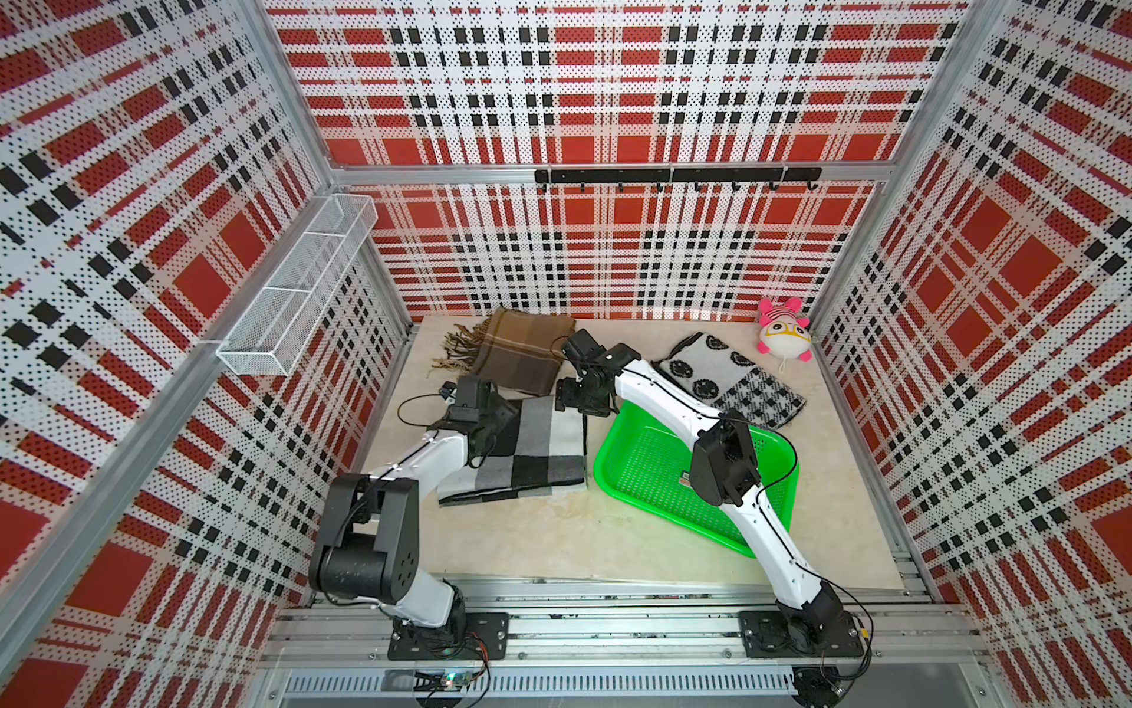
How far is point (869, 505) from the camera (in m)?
0.910
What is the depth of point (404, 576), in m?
0.467
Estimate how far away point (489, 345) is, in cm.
114.8
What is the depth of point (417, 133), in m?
0.863
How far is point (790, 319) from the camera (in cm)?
115.8
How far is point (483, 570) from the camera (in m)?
0.823
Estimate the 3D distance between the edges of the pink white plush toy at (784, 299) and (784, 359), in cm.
19.7
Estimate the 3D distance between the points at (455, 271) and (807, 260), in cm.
92.7
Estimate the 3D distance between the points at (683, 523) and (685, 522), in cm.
0.4
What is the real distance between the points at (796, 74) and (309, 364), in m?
1.087
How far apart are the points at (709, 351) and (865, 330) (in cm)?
37.3
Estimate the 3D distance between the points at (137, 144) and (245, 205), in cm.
16.9
